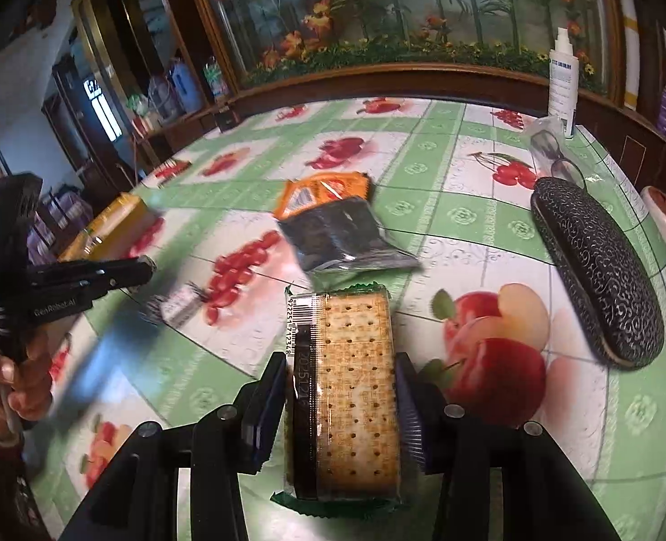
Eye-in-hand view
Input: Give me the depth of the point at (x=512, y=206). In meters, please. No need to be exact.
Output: 0.19 m
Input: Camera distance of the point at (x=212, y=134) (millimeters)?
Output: 592 mm
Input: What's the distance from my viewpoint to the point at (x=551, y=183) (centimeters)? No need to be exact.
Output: 16 cm
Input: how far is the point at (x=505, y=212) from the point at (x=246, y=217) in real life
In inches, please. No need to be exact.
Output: 9 in
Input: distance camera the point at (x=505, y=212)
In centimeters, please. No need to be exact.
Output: 19 cm
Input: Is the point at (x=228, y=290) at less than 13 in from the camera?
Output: yes
